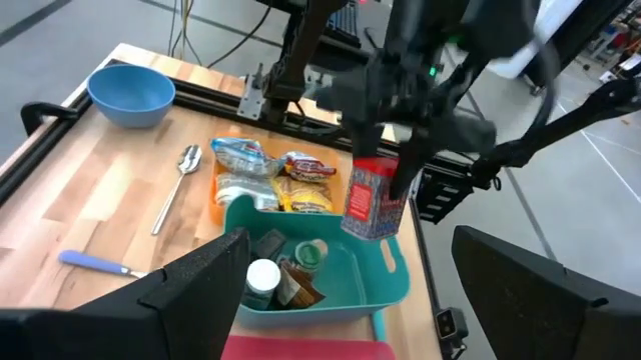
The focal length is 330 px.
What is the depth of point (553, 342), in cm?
6.7
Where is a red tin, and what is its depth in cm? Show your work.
Position in the image: (373, 203)
Opposite edges: (368, 239), (384, 156)
Size in pixels = sqrt((384 - 368)**2 + (239 - 156)**2) = 85 px
Actual size ~ 9.2 cm
Distance from the camera = focal length * actual size / size in pixels = 330 * 9.2 / 85 = 35.7 cm
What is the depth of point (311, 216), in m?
0.568
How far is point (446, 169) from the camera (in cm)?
90.7
